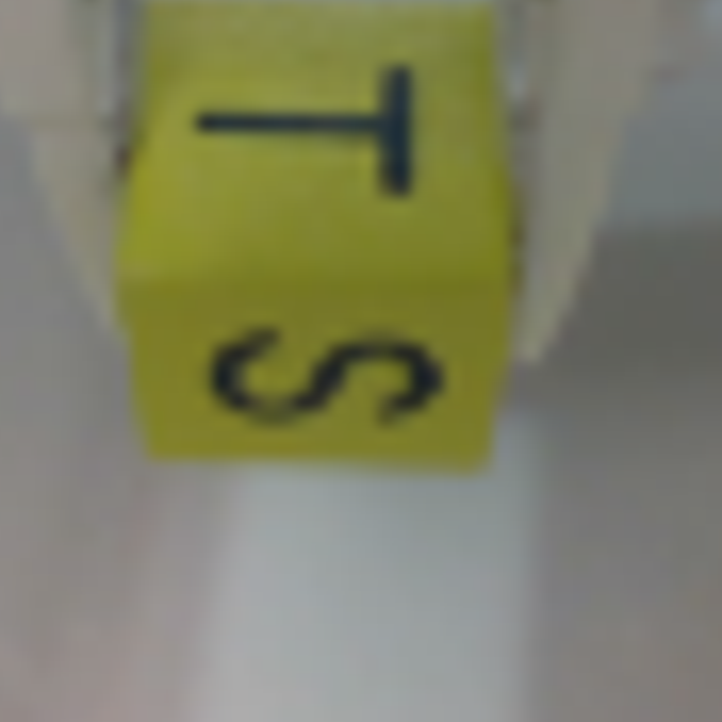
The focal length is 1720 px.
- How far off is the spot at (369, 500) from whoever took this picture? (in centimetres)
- Close to 27 cm.
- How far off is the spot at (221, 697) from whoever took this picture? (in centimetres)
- Close to 26 cm.
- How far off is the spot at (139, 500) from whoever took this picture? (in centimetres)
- Close to 27 cm.
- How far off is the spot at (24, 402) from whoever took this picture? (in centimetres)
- Close to 26 cm.
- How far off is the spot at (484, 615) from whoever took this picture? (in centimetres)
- Close to 25 cm.
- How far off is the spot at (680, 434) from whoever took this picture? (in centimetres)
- Close to 26 cm.
